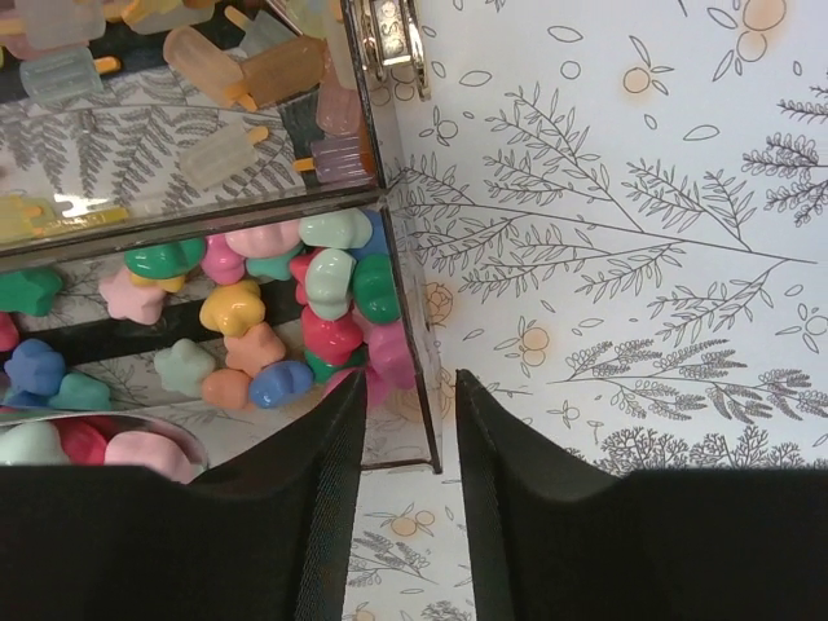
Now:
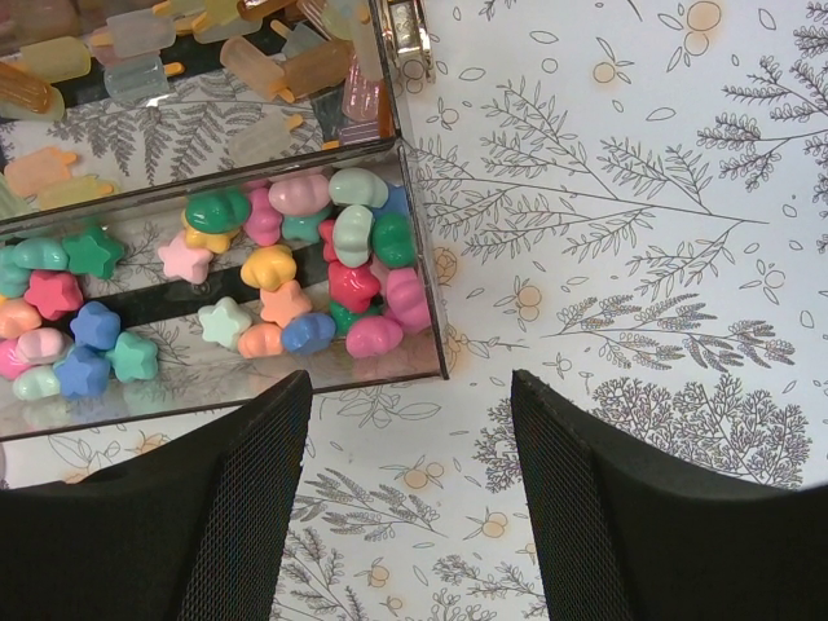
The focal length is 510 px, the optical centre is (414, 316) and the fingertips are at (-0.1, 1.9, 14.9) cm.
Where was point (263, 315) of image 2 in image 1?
[228, 361]
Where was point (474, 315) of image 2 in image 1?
[471, 358]
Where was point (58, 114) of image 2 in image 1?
out of view
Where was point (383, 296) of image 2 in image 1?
[366, 346]
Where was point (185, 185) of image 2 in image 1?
[124, 236]
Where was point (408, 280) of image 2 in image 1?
[394, 337]
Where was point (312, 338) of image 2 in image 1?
[285, 392]
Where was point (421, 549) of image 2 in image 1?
[409, 594]
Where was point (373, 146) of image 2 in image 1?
[350, 197]
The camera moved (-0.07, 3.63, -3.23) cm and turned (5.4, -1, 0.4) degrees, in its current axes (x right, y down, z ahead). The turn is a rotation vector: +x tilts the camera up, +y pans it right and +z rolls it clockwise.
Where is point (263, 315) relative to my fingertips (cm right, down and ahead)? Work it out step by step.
Match in image 1: (228, 361)
Lens distortion: small
Corrected for the turn = (228, 361) rotated by (-5.4, 1, -0.4) degrees = (236, 411)
Disparity in y = 411 - 315 = 96 px
Pixels from centre = 411 - 316 = 95 px
Depth = (focal length * move down - pixels from centre * move ahead) / disparity = (510 * 3.63 - 95 * (-3.23)) / 96 = (1851.3 - (-306.85)) / 96 = 2158.15 / 96 = 22.5 cm
Right of the camera = (x - centre x) * depth / focal length = (263 - 414) * 22.5 / 510 = -6.7 cm
Down from the camera = (y - centre y) * depth / focal length = (315 - 316) * 22.5 / 510 = 0.0 cm
From the fingertips = (right, down, depth) - fingertips = (-6.7, 0.0, 22.5) - (-0.1, 1.9, 14.9) = (-6.6, -1.9, 7.6) cm
Is that point where the fingertips would close? no
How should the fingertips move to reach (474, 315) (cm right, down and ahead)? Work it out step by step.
Match in image 1: (471, 358)
Lens distortion: small
Corrected for the turn = (471, 358) rotated by (-5.4, 1, -0.4) degrees = (481, 407)
Disparity in y = 407 - 315 = 92 px
Pixels from centre = 407 - 316 = 91 px
Depth = (focal length * move down - pixels from centre * move ahead) / disparity = (510 * 3.63 - 91 * (-3.23)) / 92 = (1851.3 - (-293.93)) / 92 = 2145.23 / 92 = 23.3 cm
Right of the camera = (x - centre x) * depth / focal length = (474 - 414) * 23.3 / 510 = 2.7 cm
Down from the camera = (y - centre y) * depth / focal length = (315 - 316) * 23.3 / 510 = 0.0 cm
From the fingertips = (right, down, depth) - fingertips = (2.7, 0.0, 23.3) - (-0.1, 1.9, 14.9) = (2.8, -1.9, 8.4) cm
Is that point where the fingertips would close? no
